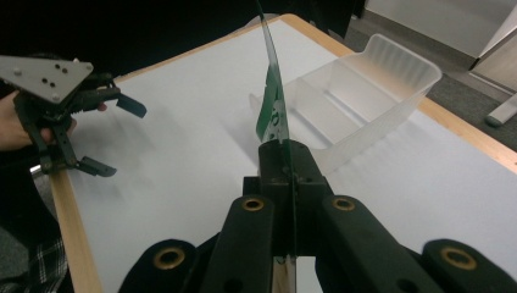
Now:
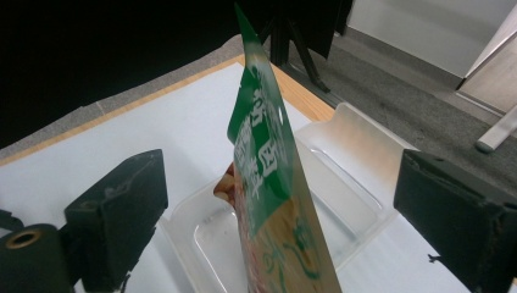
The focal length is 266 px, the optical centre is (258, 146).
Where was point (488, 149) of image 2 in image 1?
[497, 123]
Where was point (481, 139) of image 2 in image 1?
[490, 114]
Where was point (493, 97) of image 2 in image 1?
[505, 77]
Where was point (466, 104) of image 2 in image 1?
[478, 83]
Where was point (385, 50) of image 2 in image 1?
[402, 32]
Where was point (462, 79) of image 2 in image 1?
[476, 59]
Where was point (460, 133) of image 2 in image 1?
[471, 109]
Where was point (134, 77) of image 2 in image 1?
[165, 51]
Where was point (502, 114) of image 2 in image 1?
[513, 92]
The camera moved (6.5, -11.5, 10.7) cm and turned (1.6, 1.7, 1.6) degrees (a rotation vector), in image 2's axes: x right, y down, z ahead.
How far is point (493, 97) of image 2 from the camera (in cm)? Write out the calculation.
Same point in image 1: (505, 77)
Lens distortion: small
With the camera's turn undone = (505, 77) rotated by (-1.6, -1.7, -1.6) degrees = (487, 80)
Parallax in y = 80 − 97 = -17 px
Pixels from centre = 80 − 146 = -66 px
Depth = (focal length × move down − pixels from centre × move ahead) / parallax = (266 × (-11.5) − (-66) × 10.7) / (-17) = (-3059 − (-706.2)) / (-17) = -2352.8 / (-17) = 138.4 cm
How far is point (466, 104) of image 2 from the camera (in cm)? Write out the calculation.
Same point in image 1: (478, 83)
Lens distortion: small
With the camera's turn undone = (478, 83) rotated by (-1.6, -1.7, -1.6) degrees = (462, 86)
Parallax in y = 86 − 104 = -18 px
Pixels from centre = 86 − 146 = -60 px
Depth = (focal length × move down − pixels from centre × move ahead) / parallax = (266 × (-11.5) − (-60) × 10.7) / (-18) = (-3059 − (-642)) / (-18) = -2417 / (-18) = 134.3 cm
